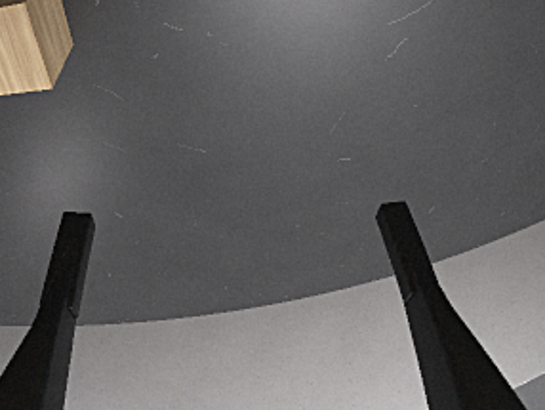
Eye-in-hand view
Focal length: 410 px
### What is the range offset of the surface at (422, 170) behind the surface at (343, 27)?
approximately 114 millimetres

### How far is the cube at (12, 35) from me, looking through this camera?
approximately 142 millimetres

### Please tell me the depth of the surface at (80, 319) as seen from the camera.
approximately 463 millimetres

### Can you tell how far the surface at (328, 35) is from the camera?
approximately 222 millimetres

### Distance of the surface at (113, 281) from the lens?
approximately 395 millimetres

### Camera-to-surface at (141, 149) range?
approximately 265 millimetres

